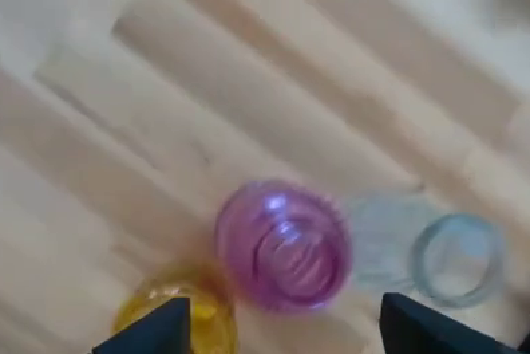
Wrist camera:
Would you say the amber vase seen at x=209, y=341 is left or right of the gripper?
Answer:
left
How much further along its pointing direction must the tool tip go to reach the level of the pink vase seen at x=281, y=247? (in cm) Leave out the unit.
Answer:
6.4
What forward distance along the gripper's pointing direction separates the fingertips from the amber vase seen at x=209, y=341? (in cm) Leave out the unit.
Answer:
7.5
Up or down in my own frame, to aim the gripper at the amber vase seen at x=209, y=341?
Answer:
down
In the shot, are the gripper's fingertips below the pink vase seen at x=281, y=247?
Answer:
yes
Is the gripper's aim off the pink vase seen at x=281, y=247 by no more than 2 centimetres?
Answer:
yes
